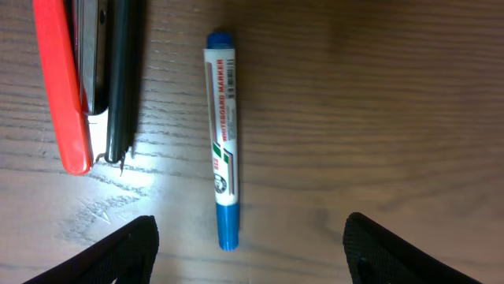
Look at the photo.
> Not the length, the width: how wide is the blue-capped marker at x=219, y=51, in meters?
roughly 0.014 meters
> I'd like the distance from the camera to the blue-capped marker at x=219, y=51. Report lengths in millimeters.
roughly 127 millimeters
